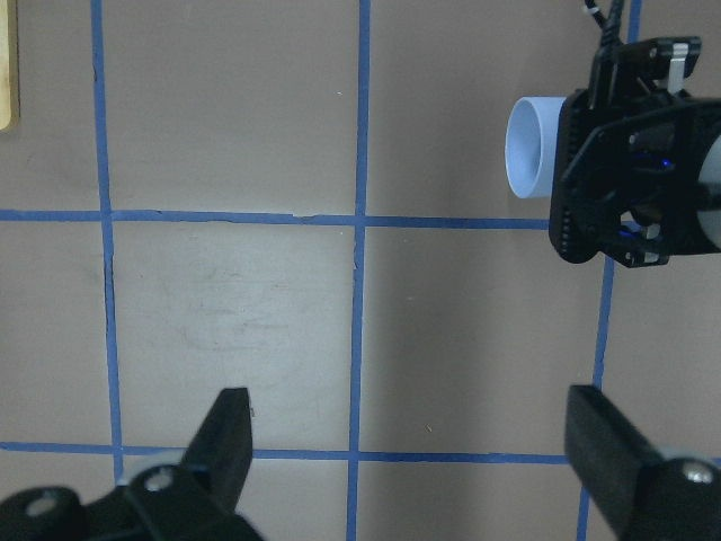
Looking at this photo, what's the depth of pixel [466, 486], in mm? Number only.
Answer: 536
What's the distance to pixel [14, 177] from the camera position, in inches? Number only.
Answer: 19.2
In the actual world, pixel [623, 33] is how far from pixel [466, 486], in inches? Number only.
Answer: 17.9
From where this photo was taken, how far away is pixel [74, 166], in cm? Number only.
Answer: 48.7
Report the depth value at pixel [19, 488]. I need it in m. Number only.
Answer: 0.537
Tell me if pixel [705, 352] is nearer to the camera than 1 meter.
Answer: Yep
